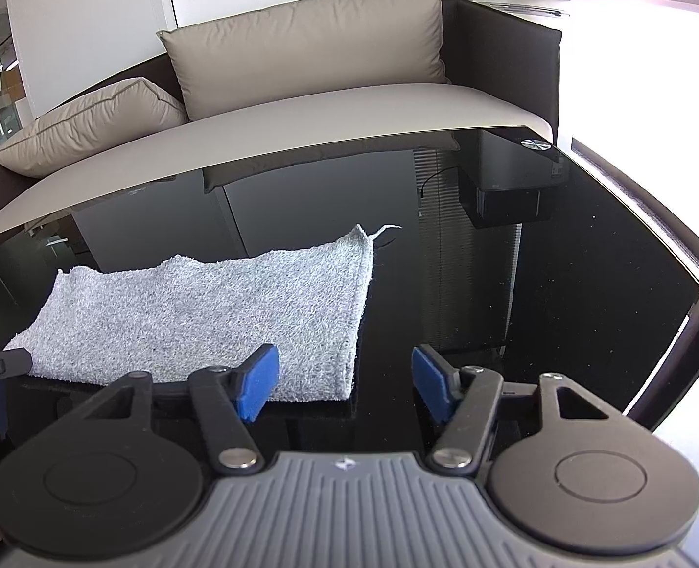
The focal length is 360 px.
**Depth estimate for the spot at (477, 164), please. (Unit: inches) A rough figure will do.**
14 in from the camera.

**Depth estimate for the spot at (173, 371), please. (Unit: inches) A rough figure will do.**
8 in from the camera.

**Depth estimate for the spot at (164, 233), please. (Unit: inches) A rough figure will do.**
14 in from the camera.

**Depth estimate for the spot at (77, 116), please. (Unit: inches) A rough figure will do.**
39 in from the camera.

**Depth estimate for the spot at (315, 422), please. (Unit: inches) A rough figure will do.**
6 in from the camera.

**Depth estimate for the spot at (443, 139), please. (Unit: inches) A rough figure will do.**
17 in from the camera.

